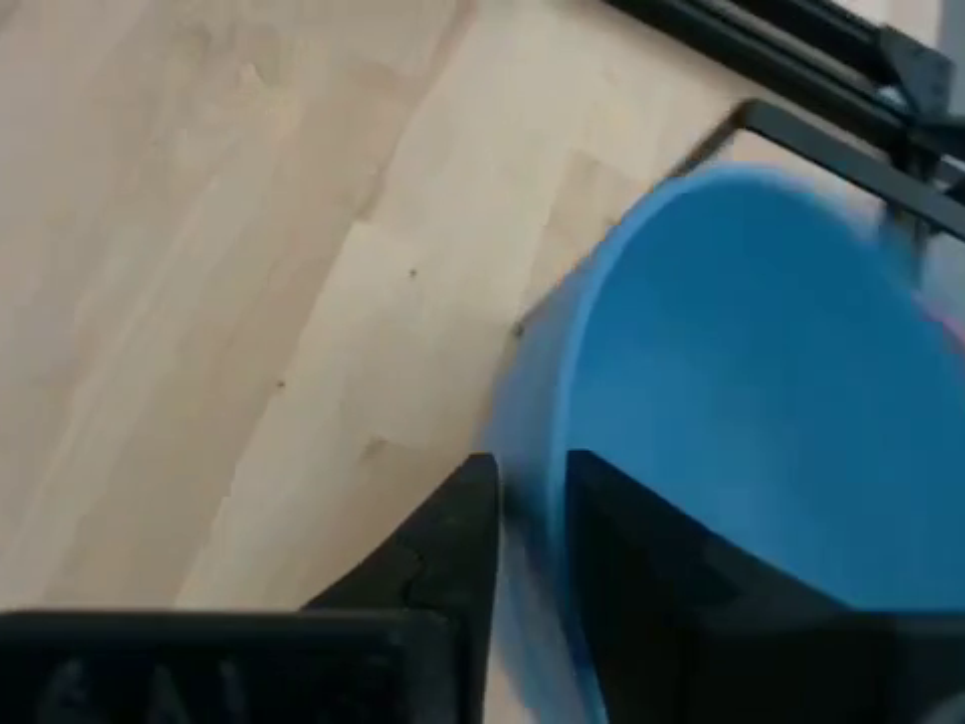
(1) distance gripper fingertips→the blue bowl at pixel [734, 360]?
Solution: 10.5 centimeters
